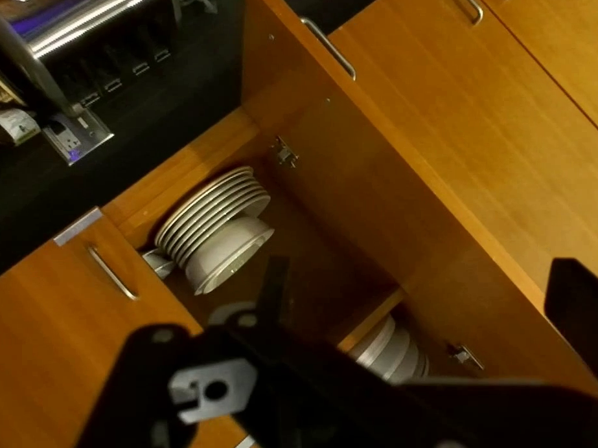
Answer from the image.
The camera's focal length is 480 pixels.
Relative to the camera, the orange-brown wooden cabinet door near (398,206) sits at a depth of 57.3 centimeters.
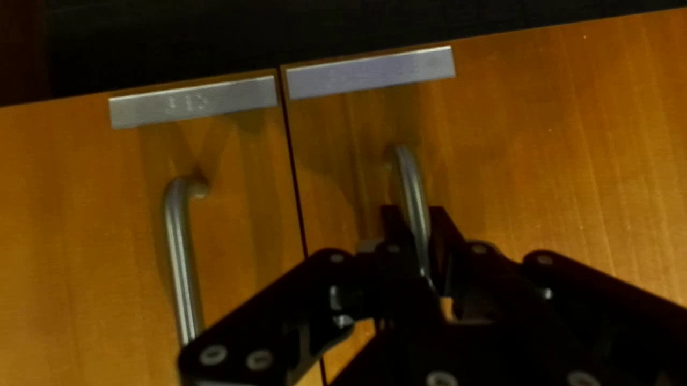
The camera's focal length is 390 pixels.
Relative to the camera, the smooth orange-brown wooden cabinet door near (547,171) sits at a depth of 17.7 centimeters.
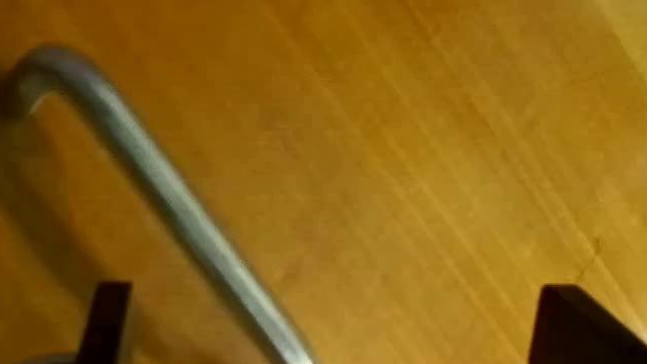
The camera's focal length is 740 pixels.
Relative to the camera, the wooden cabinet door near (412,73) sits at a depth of 26.4 centimeters.
